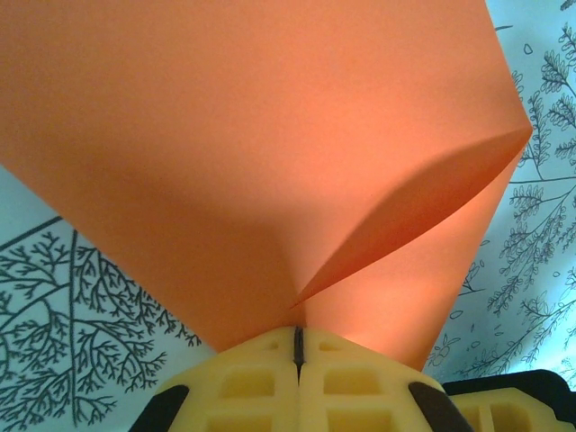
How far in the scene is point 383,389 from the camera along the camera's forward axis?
62 mm

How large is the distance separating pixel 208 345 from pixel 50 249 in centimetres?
4.0

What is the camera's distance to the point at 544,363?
0.17 meters

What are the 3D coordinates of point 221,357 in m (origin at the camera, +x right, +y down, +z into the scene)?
(-0.015, 0.030, 0.074)

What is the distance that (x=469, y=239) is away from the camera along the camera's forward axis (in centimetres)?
11.3

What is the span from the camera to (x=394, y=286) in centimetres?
10.4

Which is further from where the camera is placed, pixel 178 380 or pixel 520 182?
pixel 520 182

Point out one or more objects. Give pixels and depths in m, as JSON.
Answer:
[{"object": "paper", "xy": [270, 135], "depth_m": 0.074}]

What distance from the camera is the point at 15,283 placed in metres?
0.06

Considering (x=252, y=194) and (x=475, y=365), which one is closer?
(x=252, y=194)

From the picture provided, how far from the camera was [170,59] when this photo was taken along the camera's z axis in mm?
61

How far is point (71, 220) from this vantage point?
2.44 inches

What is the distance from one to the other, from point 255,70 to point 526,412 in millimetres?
120

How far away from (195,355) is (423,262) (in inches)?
2.75

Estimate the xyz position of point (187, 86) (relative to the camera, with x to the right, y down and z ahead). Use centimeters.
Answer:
(-1.9, -2.4, 6.4)

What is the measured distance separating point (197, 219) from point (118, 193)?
1.5 cm

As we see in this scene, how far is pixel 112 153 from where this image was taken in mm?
61
